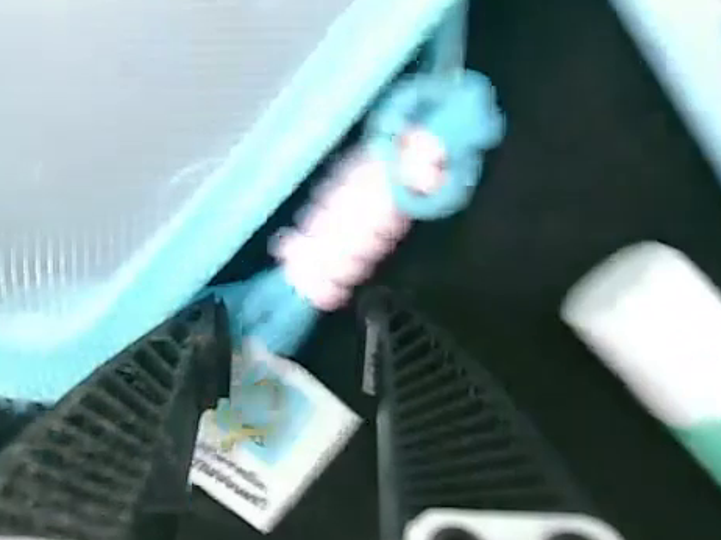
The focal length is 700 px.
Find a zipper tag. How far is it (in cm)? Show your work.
Location: (262, 451)
Edges: (218, 501), (308, 371)
Size in the image = sqrt((308 - 218)^2 + (501 - 371)^2) = 158 px
True size ≈ 3.1 cm
Distance = focal length * true size / size in the image = 700 * 3.1 / 158 = 13.7 cm
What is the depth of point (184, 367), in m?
0.11
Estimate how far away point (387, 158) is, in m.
0.12
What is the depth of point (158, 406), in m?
0.10
